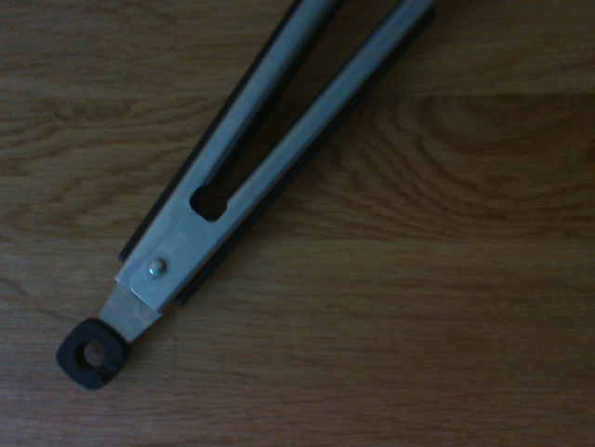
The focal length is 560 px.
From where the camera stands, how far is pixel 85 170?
0.595 feet

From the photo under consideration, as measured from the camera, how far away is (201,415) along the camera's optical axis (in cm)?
18.1

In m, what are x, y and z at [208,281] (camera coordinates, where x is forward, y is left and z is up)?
(0.179, 0.029, -0.020)

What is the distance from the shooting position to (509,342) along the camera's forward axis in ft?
0.569

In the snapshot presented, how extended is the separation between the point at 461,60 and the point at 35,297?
15.4 cm

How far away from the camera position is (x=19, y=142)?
0.599 ft

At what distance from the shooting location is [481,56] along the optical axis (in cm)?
17.1

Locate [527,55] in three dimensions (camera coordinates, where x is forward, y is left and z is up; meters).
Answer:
(0.170, -0.068, 0.049)

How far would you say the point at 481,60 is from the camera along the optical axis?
0.171 metres

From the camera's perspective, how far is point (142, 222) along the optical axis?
16.9 cm

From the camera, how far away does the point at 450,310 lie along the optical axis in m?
0.174

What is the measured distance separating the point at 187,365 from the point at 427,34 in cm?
12.7

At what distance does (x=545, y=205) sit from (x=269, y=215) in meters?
0.084

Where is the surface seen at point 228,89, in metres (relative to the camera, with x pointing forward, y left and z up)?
(0.177, 0.022, 0.040)

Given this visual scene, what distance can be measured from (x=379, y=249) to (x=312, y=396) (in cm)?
5.1

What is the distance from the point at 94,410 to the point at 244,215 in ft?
0.272

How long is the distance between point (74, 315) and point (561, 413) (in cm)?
15.5

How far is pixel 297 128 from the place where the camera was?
6.34 inches
